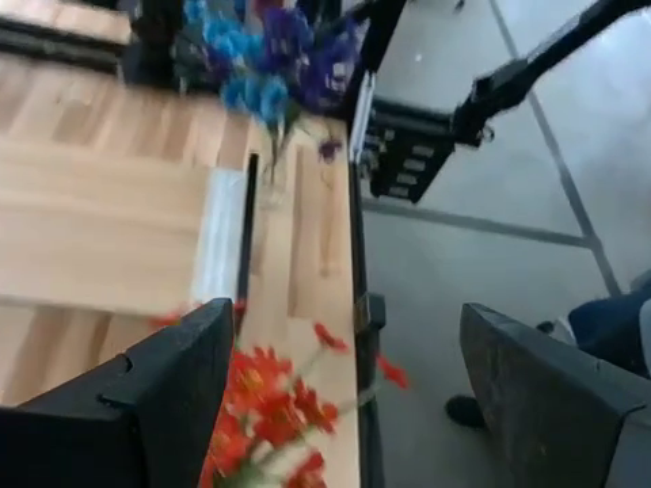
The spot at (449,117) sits 91 centimeters from the camera.
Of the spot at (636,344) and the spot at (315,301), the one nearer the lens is the spot at (315,301).
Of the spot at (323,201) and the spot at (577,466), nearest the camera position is the spot at (577,466).
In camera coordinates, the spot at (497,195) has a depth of 218 centimeters.
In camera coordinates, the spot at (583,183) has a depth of 241 centimeters.
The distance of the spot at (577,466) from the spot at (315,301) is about 55 centimeters.
